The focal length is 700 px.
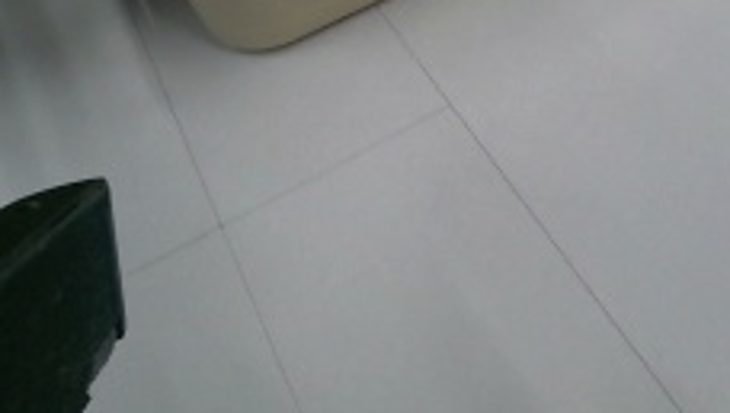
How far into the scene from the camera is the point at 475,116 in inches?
9.70

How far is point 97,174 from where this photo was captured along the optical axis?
10.64 inches

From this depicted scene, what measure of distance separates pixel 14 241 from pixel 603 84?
0.212 meters

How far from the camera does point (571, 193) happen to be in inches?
8.81

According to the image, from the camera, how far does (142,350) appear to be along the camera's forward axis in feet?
0.755

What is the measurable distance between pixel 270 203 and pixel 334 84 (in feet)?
0.178

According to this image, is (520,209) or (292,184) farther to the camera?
(292,184)

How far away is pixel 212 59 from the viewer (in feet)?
0.941

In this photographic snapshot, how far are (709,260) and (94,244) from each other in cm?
18.0

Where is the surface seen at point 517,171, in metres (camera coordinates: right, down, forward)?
(0.051, -0.012, 0.232)

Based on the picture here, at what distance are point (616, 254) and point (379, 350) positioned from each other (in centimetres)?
7.8

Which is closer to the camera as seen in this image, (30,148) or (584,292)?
(584,292)

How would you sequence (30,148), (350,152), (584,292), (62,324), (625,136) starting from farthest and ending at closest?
(30,148) → (350,152) → (625,136) → (584,292) → (62,324)

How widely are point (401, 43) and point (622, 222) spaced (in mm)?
110

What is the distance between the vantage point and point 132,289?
24.2 cm

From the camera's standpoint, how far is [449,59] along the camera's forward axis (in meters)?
0.261

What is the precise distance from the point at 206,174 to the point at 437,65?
9.5 cm

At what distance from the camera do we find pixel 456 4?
0.274 metres

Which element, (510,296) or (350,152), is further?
(350,152)

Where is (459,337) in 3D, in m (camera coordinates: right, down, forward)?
(0.028, 0.039, 0.209)

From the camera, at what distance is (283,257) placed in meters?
0.236

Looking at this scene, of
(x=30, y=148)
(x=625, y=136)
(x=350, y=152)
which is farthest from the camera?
(x=30, y=148)

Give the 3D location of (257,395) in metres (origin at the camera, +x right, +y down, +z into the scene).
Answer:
(-0.032, 0.056, 0.214)
